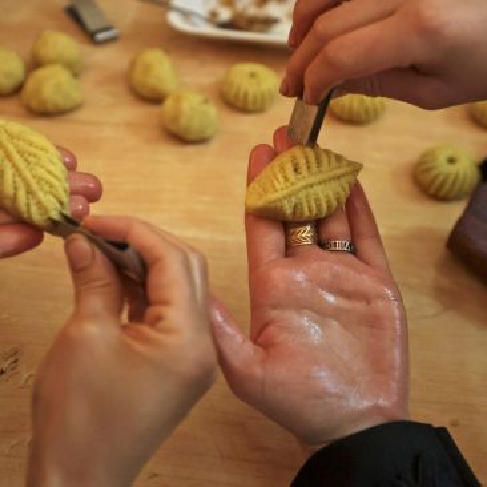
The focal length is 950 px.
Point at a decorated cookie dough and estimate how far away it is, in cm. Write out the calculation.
Location: (302, 185)
Opposite edges: (245, 201), (362, 166)
Size in pixels = √((362 - 245)² + (201 - 166)²) = 122 px
True size ≈ 6.8 cm
Distance = focal length · true size / size in pixels = 950 · 6.8 / 122 = 53.0 cm
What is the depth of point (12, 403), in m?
0.544
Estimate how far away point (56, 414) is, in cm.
41.4
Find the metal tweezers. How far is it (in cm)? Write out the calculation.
Location: (107, 246)
Opposite edges: (56, 218), (145, 273)
Size in pixels = √((145 - 56)² + (273 - 218)²) = 105 px
True size ≈ 4.8 cm
Distance = focal length · true size / size in pixels = 950 · 4.8 / 105 = 43.4 cm
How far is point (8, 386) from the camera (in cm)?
55.1
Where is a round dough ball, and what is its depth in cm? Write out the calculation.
Location: (447, 173)
Opposite edges: (414, 169), (479, 176)
Size in pixels = √((479 - 414)² + (176 - 169)²) = 65 px
True size ≈ 4.5 cm
Distance = focal length · true size / size in pixels = 950 · 4.5 / 65 = 65.8 cm
